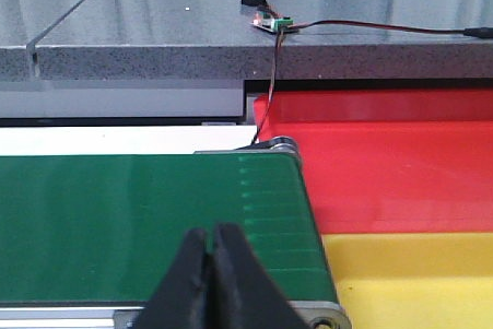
### Is the yellow plastic tray at (x=454, y=312) within a radius of 100 mm around the gripper fingertips? (yes/no)
No.

### How far ahead of your fingertips is the red plastic tray at (x=400, y=161), counting only the way the gripper faces? Report lengths in mm.
~379 mm.

### Identify whether the red plastic tray at (x=400, y=161) is left or right of the gripper in the image.
Right.

